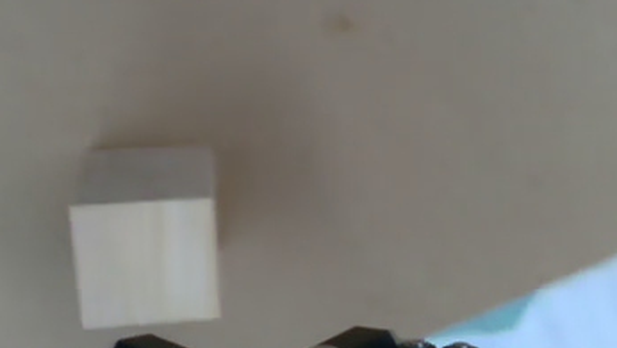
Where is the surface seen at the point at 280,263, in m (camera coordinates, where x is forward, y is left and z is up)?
(0.420, 0.014, -0.046)

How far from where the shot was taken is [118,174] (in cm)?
35.6

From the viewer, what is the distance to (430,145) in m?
0.40

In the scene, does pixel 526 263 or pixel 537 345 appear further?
pixel 537 345

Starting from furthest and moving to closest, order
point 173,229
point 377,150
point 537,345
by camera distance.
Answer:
point 537,345 → point 377,150 → point 173,229

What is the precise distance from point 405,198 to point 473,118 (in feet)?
0.17

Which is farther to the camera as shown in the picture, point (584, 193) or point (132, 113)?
point (584, 193)

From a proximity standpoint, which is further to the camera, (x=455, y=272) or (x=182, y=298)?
(x=455, y=272)

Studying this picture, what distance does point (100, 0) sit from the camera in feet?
1.16

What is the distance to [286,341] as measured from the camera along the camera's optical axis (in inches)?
17.40

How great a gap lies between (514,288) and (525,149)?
0.08 m

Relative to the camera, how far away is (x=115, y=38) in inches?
14.17

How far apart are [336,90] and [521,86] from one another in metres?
0.09

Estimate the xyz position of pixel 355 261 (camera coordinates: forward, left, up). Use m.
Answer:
(0.425, -0.025, -0.045)

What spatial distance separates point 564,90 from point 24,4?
25.7 cm

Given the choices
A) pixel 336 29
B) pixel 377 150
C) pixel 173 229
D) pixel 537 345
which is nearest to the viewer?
pixel 173 229

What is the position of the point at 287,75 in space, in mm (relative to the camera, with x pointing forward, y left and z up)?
(377, 10, 46)

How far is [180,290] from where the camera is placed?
0.35 m

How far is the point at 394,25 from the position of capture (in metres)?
0.37

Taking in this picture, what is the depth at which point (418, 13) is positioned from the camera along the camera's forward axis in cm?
37.2

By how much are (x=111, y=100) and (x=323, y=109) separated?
0.331 feet

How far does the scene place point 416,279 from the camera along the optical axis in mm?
435

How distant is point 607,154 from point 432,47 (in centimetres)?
11.0
